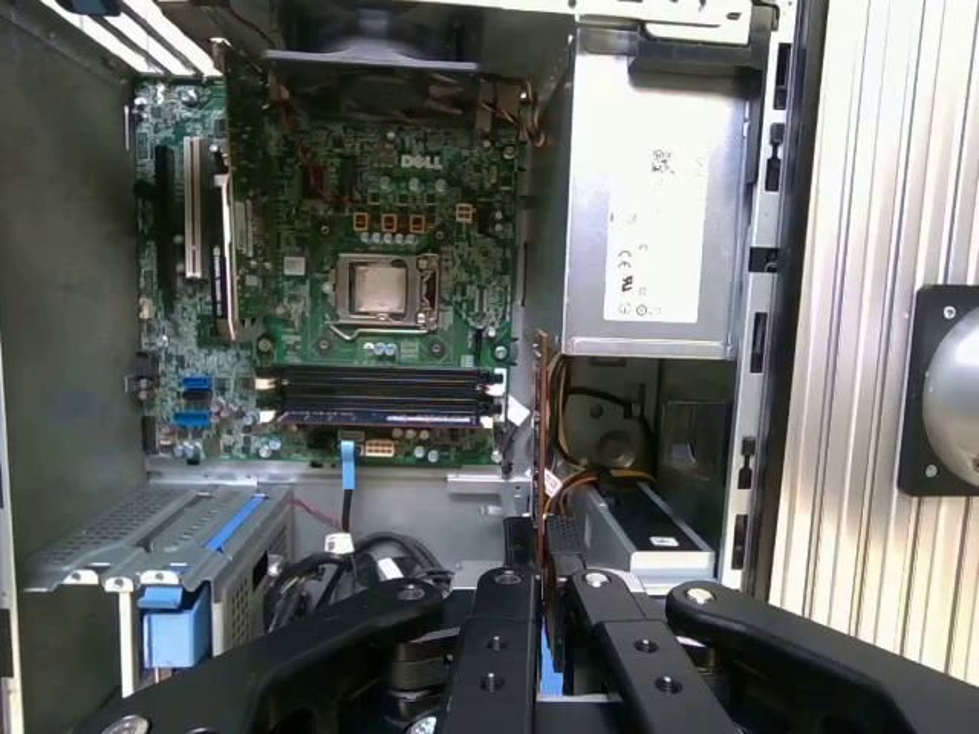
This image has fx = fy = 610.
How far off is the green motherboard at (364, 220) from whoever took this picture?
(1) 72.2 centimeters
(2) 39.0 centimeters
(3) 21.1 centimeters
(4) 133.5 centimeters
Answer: (2) 39.0 centimeters
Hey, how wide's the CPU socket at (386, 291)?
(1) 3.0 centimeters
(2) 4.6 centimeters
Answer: (2) 4.6 centimeters
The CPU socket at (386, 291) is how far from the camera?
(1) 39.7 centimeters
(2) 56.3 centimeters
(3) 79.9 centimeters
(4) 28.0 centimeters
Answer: (1) 39.7 centimeters
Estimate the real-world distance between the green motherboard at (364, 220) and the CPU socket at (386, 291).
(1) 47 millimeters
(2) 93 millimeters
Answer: (1) 47 millimeters
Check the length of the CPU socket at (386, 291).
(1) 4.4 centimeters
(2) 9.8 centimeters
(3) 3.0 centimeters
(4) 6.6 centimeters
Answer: (4) 6.6 centimeters
